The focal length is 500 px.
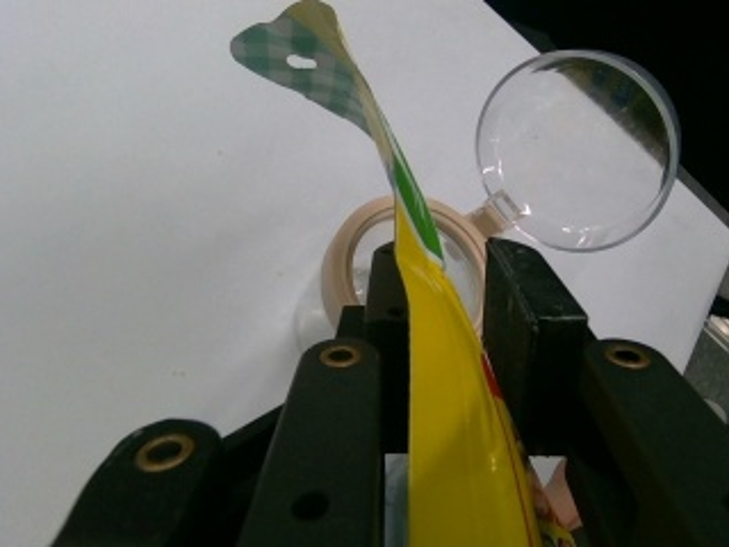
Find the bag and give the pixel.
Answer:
[433,377]

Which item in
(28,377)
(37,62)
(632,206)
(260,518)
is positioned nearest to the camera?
(260,518)

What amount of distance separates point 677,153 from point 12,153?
0.315m

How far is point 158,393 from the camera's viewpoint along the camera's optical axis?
0.253m

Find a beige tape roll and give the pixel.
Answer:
(361,242)

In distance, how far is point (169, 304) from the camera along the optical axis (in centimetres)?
26.9

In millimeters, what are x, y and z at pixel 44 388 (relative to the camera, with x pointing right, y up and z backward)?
(-148, -54, -241)

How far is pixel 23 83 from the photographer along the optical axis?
29.0 centimetres

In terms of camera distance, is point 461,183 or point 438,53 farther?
point 438,53

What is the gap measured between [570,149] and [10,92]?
0.296 meters

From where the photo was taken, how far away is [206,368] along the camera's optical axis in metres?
0.263

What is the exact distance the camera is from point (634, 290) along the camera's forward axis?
1.195 feet

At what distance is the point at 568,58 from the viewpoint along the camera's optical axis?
0.560 feet

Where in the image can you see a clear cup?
(584,149)

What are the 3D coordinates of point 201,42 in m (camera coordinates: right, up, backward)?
(-0.106, 0.152, -0.333)

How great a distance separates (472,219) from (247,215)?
0.454ft

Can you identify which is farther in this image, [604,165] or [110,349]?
[110,349]

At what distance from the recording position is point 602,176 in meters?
0.185

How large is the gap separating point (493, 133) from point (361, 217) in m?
0.066

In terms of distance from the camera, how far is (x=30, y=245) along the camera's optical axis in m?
0.261
